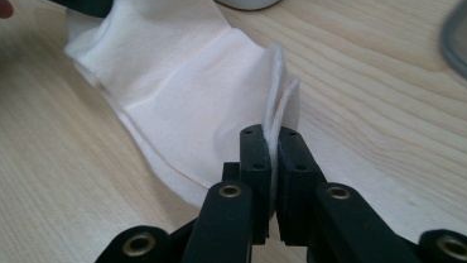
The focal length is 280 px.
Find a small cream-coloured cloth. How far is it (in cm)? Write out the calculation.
Location: (193, 85)
Edges: (122, 122), (242, 34)
Size in pixels = sqrt((242 - 122)**2 + (122 - 34)**2) = 149 px
Physical size ~ 8.7 cm
Distance from the camera = focal length * physical size / size in pixels = 280 * 8.7 / 149 = 16.3 cm
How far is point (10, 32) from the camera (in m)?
0.211
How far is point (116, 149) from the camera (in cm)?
14.9
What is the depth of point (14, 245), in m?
0.128
